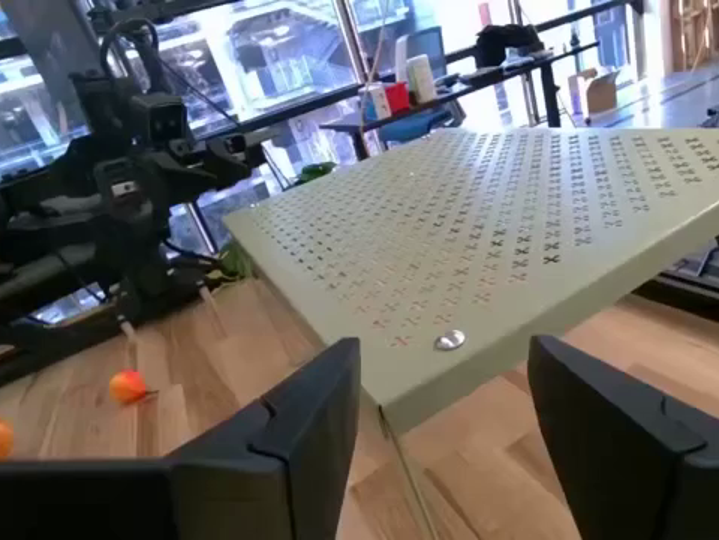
Question: Give me the depth of the surface at (632,45). Reply in plain English.
Answer: Looking through the camera, the surface at (632,45) is about 407.0cm away.

Question: How far is the surface at (372,111) from the surface at (442,90)? Reply in plain English.
Answer: The distance separating the surface at (372,111) and the surface at (442,90) is roughly 42.6cm.

Question: nearer the camera? the surface at (77,87) or the surface at (704,396)
Reply in plain English.
Answer: Of the surface at (77,87) and the surface at (704,396), nearest the camera position is the surface at (704,396).

Question: Is it the surface at (442,90) or the surface at (366,197) that's farther from the camera? Reply in plain English.
Answer: Comparing how far the surface at (442,90) and the surface at (366,197) are from the camera, the farther is the surface at (442,90).

Question: Less than 300cm from the camera: is that where the surface at (62,74) is?
Answer: Yes.

Question: distance camera the surface at (372,111)
Reply in plain English.
Answer: From the lens, the surface at (372,111) is about 249.4cm away.

